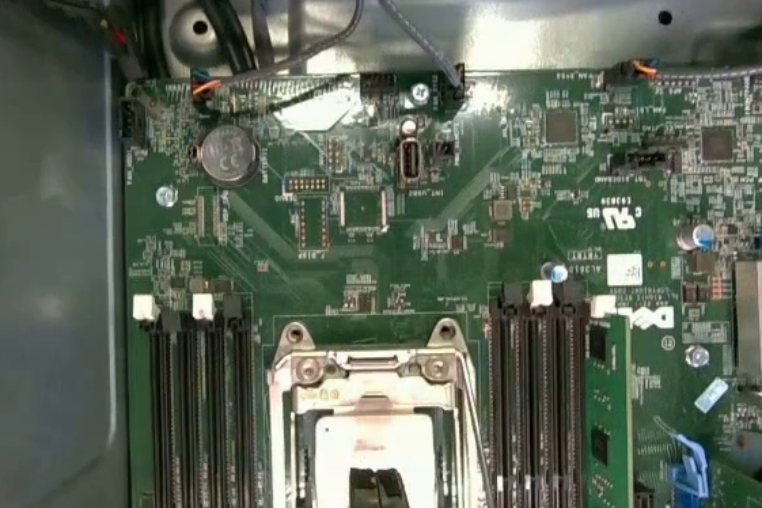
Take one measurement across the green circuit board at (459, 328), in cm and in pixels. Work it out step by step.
Actual size ≈ 22.5 cm
Opposite edges: (127, 328), (734, 328)
Size in the image = 734 - 127 = 607 px
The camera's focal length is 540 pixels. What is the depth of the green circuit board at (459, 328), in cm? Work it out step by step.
Depth = focal length × actual size / size in the image = 540 × 22.5 / 607 = 20.0 cm
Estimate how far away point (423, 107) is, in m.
0.198
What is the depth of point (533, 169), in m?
0.198
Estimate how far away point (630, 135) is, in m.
0.198
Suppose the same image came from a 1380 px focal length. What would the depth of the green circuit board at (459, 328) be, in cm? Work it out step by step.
Depth = focal length × actual size / size in the image = 1380 × 22.5 / 607 = 51.2 cm
